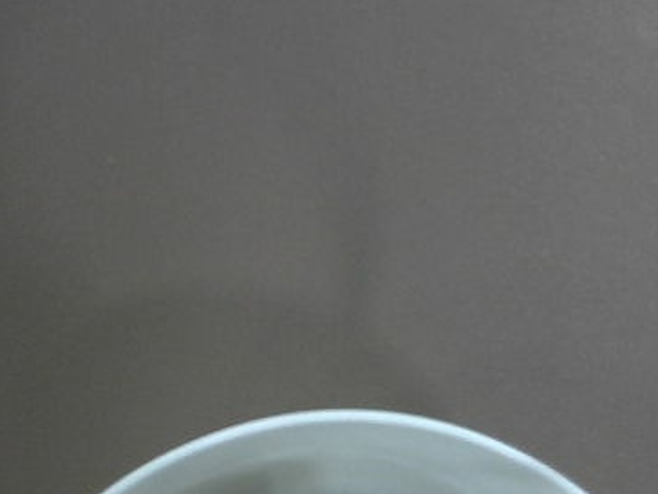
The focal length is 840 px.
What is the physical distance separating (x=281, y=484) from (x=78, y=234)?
0.218 ft

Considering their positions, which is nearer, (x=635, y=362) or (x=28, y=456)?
(x=28, y=456)

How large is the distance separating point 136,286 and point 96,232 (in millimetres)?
14

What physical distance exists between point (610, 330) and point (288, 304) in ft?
0.229

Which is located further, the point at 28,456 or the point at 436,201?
the point at 436,201

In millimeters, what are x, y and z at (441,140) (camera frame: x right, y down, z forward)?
(25, -23, 189)

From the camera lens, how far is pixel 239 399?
17.3 cm

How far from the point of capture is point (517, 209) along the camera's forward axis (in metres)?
0.188

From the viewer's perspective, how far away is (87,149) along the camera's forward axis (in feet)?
0.580

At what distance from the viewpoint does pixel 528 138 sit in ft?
0.629

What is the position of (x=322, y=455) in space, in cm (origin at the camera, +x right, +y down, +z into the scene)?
(-0.1, 3.7, 14.9)

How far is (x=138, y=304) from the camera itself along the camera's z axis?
173mm

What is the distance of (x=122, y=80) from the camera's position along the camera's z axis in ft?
0.592

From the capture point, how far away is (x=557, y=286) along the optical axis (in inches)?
7.35

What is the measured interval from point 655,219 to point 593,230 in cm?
1.4

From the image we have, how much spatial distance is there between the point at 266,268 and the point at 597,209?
7.4 cm

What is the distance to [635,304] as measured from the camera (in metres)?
0.188

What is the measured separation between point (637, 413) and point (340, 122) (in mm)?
89

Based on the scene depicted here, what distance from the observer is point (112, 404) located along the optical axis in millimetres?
168

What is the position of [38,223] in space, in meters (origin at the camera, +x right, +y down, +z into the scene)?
(-0.061, -0.005, 0.173)
